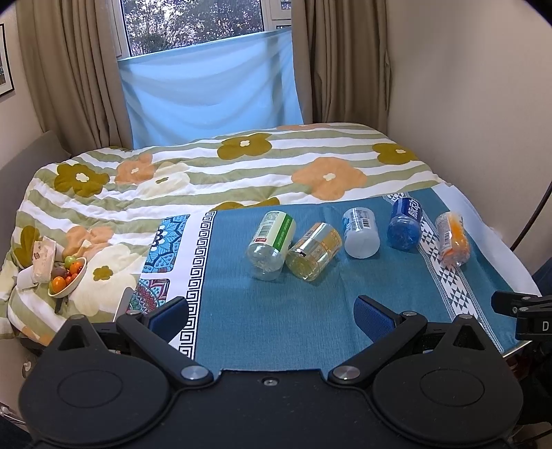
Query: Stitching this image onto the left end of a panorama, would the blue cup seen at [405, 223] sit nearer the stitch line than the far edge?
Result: yes
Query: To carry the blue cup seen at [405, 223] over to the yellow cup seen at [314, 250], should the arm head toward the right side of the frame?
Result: no
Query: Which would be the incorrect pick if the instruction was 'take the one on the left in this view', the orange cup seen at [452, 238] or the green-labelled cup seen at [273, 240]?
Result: the orange cup
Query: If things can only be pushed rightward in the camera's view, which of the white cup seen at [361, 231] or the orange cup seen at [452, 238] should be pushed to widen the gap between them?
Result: the orange cup
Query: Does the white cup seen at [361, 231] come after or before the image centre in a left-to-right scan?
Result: after
